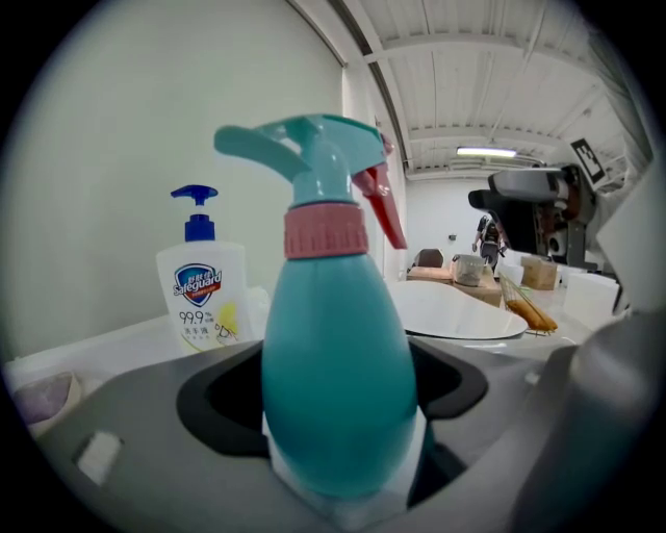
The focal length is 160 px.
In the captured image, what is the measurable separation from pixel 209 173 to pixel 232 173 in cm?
6.6

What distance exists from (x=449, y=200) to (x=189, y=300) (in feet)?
13.744

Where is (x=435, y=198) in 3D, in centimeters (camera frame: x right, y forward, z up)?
(232.5, 309.9, 154.5)

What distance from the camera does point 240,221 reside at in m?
0.387

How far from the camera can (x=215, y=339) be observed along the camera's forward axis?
0.400ft

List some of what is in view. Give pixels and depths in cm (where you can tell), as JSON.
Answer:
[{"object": "soap bottle", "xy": [203, 297], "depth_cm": 11.6}, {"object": "spray bottle", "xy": [338, 375]}]

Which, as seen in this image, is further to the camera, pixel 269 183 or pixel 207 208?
pixel 269 183

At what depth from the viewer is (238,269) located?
0.154 m

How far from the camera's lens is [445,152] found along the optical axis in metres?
2.376

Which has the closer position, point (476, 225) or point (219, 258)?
point (219, 258)

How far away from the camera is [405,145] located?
2253mm

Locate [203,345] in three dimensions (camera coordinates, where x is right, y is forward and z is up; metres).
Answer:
(-0.123, 0.112, -0.075)

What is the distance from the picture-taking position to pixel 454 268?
1356mm

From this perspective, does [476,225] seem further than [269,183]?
Yes

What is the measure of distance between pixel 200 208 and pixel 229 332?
13.0 centimetres

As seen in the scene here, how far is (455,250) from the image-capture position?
2938 mm

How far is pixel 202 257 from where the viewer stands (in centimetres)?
11.4

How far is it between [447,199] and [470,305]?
132.53 inches
